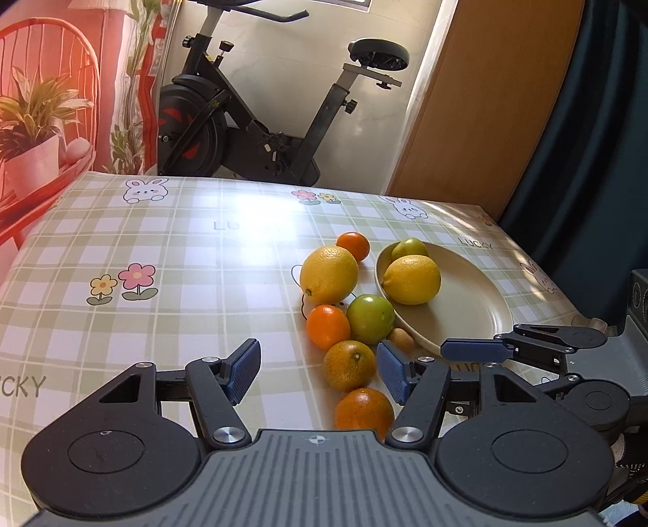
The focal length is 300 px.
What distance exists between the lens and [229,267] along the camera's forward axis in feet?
1.018

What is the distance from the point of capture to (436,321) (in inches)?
12.54

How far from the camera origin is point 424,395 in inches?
3.08

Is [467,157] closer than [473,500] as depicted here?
No

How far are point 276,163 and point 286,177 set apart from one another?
6.4 cm

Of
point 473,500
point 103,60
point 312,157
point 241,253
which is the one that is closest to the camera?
point 473,500

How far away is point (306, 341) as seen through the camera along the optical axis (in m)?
0.265

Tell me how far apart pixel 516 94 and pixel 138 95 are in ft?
3.510

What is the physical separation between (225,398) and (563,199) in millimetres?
760

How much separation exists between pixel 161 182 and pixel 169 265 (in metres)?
0.199

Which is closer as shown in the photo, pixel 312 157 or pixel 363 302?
pixel 363 302

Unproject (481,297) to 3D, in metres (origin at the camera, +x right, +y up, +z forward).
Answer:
(0.222, -0.031, 0.368)

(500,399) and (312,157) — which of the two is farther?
(312,157)

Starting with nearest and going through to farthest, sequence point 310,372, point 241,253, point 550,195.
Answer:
point 310,372 → point 241,253 → point 550,195

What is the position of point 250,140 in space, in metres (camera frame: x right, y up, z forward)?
(-0.246, 0.495, 1.031)

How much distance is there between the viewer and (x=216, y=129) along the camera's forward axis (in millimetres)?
988

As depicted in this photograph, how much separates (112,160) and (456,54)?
2.889ft

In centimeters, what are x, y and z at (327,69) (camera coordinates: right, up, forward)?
(4.0, 84.9, 105.5)

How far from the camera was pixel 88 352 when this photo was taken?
192 millimetres

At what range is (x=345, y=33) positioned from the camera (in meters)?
0.923

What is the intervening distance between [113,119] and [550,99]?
1.083 meters

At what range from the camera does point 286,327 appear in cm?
27.2

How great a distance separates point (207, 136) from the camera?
1.013m
